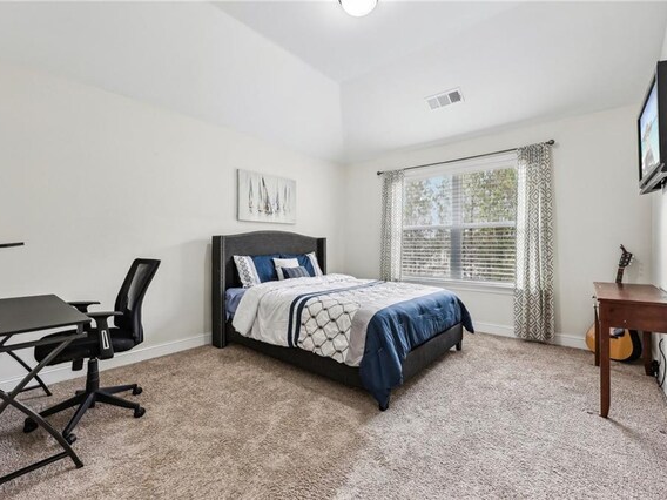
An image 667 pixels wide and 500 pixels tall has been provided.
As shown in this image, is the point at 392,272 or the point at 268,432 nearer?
the point at 268,432

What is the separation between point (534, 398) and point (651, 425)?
591mm

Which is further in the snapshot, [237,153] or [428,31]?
[237,153]

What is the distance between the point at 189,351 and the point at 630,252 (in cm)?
457

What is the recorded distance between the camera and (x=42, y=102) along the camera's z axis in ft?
8.22

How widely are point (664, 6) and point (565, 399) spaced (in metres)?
3.03

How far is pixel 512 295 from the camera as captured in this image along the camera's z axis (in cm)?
385

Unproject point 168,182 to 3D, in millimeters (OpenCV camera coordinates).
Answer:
(-1710, -699, 3260)

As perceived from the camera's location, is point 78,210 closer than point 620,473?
No

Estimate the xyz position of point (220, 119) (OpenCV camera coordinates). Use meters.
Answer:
(-1.30, -1.50, 3.61)

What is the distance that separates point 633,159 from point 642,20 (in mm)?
1219

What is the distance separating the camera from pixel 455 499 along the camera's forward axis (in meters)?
1.36

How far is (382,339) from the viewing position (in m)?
2.16

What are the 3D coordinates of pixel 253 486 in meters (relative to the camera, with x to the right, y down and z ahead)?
(-0.37, 1.08, 1.44)

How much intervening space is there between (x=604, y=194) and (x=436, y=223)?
181cm

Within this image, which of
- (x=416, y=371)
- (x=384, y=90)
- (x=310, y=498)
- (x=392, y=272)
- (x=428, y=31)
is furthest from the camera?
(x=392, y=272)

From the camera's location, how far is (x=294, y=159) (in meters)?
4.61

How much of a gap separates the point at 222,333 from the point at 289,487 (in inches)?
87.3

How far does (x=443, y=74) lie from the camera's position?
11.2 ft

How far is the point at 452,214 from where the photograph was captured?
435 cm

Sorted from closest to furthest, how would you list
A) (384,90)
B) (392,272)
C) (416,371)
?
(416,371)
(384,90)
(392,272)

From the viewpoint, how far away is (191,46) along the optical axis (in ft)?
9.28

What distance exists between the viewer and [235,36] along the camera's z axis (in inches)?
114
